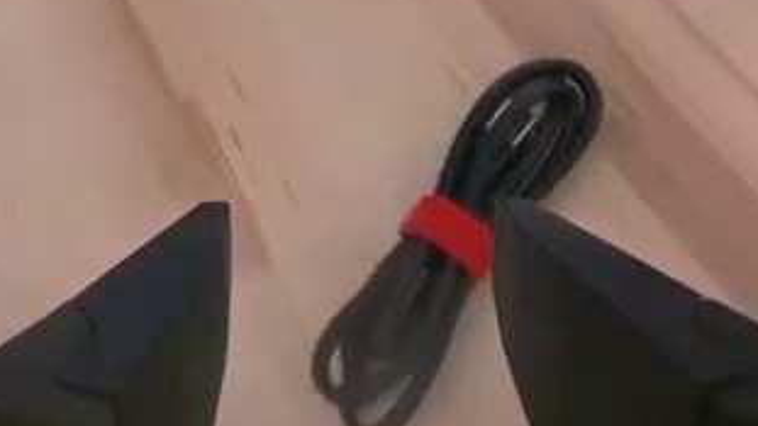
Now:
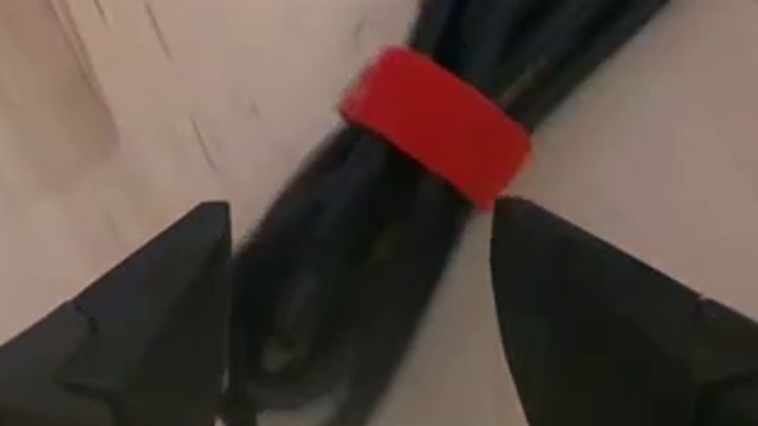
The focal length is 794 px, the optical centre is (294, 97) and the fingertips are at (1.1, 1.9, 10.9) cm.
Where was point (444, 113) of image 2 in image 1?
[457, 225]
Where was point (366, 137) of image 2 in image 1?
[415, 240]
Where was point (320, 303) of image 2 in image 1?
[393, 332]
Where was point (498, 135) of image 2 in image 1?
[485, 238]
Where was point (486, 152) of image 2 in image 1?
[480, 247]
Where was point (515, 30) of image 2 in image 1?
[487, 187]
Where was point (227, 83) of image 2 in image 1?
[333, 223]
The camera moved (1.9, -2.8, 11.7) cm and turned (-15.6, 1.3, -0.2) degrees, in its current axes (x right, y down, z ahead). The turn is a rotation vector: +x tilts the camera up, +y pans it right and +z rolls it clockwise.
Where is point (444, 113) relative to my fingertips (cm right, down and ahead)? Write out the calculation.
In image 1: (457, 225)
Lens distortion: small
Corrected for the turn = (457, 225) rotated by (15.6, -1.3, 0.2) degrees = (437, 8)
Shift in y = 8 − 113 = -105 px
Pixels from centre = 8 − 97 = -89 px
Depth = (focal length × move down − pixels from centre × move ahead) ÷ shift = (794 × (-2.8) − (-89) × 11.7) ÷ (-105) = (-2223.2 − (-1041.3)) ÷ (-105) = -1181.9 ÷ (-105) = 11.3 cm
Right of the camera = (x − centre x) × depth ÷ focal length = (444 − 294) × 11.3 ÷ 794 = 2.1 cm
Down from the camera = (y − centre y) × depth ÷ focal length = (113 − 97) × 11.3 ÷ 794 = 0.2 cm
Offset = (right, down, depth) − fingertips = (2.1, 0.2, 11.3) − (1.1, 1.9, 10.9) = (1.0, -1.7, 0.4) cm
Between the fingers? maybe
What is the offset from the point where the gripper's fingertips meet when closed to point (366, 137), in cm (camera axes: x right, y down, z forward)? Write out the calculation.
In image 1: (415, 240)
Lens distortion: small
Corrected for the turn = (415, 240) rotated by (15.6, -1.3, 0.2) degrees = (395, 22)
Shift in y = 22 − 137 = -115 px
Pixels from centre = 22 − 97 = -75 px
Depth = (focal length × move down − pixels from centre × move ahead) ÷ shift = (794 × (-2.8) − (-75) × 11.7) ÷ (-115) = (-2223.2 − (-877.5)) ÷ (-115) = -1345.7 ÷ (-115) = 11.7 cm
Right of the camera = (x − centre x) × depth ÷ focal length = (366 − 294) × 11.7 ÷ 794 = 1.1 cm
Down from the camera = (y − centre y) × depth ÷ focal length = (137 − 97) × 11.7 ÷ 794 = 0.6 cm
Offset = (right, down, depth) − fingertips = (1.1, 0.6, 11.7) − (1.1, 1.9, 10.9) = (0.0, -1.3, 0.8) cm
Between the fingers? maybe
